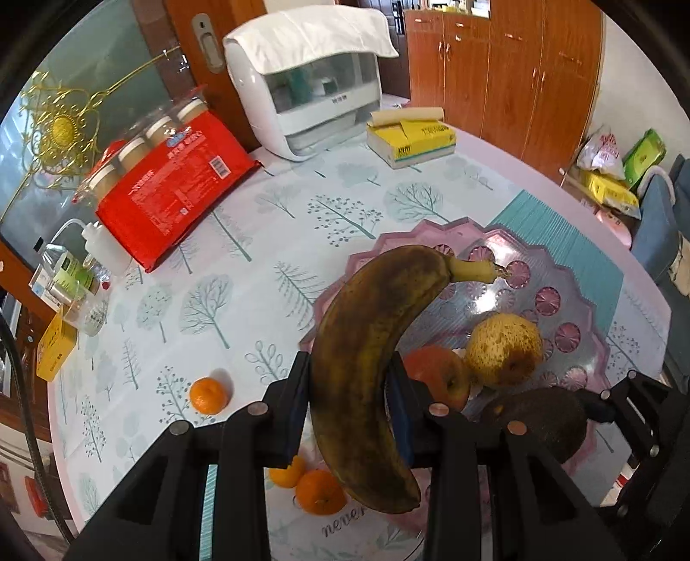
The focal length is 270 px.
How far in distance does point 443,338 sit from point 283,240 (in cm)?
24.1

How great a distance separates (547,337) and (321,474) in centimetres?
24.2

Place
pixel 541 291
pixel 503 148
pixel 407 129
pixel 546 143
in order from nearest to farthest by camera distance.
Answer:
pixel 541 291, pixel 407 129, pixel 546 143, pixel 503 148

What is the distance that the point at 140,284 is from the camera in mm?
371

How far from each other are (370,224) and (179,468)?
1.101 feet

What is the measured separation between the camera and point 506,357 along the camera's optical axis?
0.580 feet

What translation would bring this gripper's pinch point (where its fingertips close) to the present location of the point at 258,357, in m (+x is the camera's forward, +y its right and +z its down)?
(0.143, -0.091, 0.035)

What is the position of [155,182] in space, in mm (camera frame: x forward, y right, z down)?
(320, -301, -176)

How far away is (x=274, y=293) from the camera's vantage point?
1.026 feet

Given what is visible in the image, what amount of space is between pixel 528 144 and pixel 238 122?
1721mm

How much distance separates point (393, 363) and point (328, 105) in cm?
44.5

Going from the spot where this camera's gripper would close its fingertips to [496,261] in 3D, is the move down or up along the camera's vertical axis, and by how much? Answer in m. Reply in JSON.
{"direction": "up", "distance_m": 0.066}

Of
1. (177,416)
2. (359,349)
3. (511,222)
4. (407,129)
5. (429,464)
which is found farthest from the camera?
(407,129)

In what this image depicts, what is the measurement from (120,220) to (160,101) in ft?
0.99

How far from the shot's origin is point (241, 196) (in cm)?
43.0

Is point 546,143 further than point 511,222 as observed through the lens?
Yes

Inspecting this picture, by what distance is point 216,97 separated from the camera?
0.39m

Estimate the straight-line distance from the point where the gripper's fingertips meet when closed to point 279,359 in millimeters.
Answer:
158

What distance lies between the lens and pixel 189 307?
324 mm

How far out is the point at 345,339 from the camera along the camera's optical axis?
102mm

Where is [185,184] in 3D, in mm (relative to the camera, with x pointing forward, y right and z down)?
(359, -262, -179)

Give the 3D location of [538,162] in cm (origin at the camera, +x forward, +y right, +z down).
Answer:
(122.0, 127.4, -85.1)

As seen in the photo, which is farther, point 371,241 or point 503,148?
point 503,148

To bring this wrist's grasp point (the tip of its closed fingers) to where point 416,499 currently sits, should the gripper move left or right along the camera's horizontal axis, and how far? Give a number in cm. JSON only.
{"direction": "right", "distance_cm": 3.4}

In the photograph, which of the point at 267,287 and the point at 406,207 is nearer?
the point at 267,287

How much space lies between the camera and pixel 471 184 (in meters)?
0.36

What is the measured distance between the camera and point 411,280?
0.11 meters
